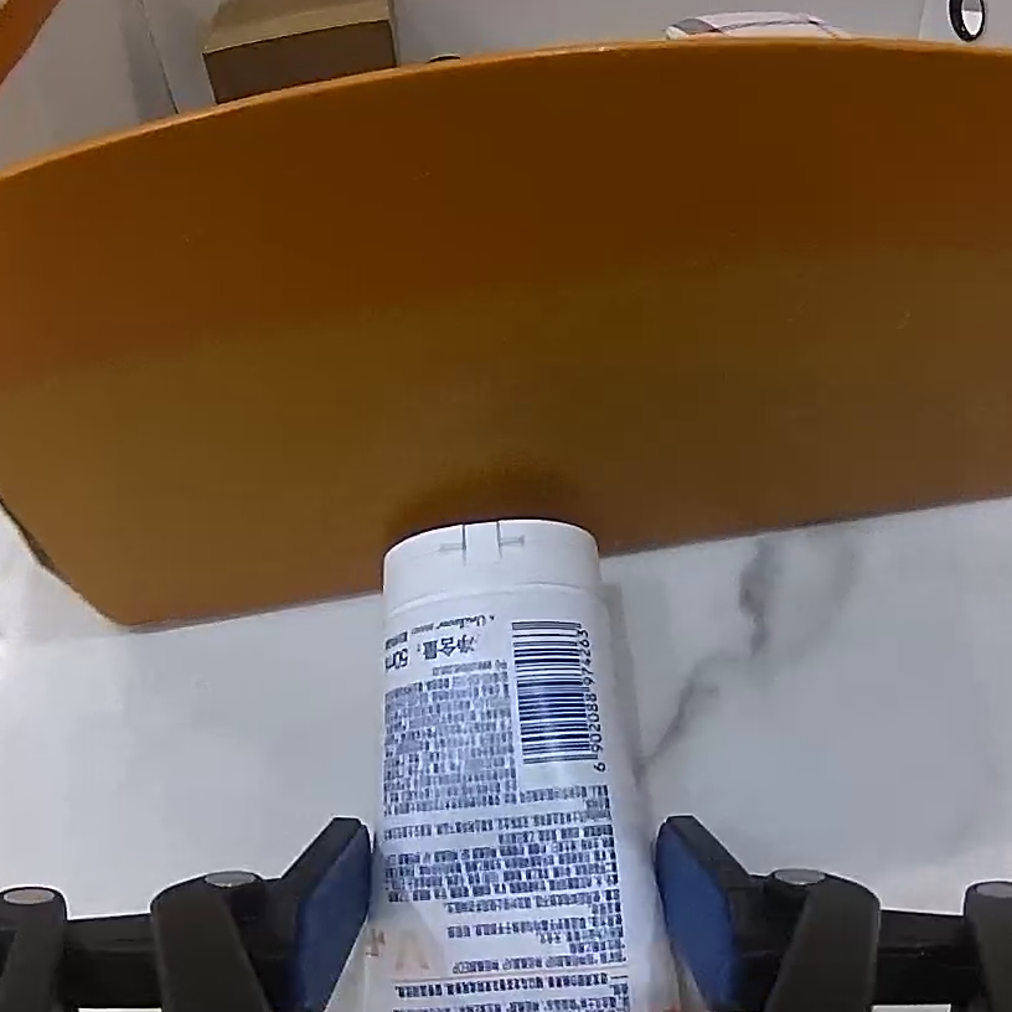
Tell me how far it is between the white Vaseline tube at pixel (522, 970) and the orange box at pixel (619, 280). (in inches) Around 4.0 inches
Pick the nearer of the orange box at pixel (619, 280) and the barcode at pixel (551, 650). The orange box
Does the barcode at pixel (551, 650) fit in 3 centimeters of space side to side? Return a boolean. True
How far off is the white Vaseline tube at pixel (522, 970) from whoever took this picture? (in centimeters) Around 12.9 centimeters
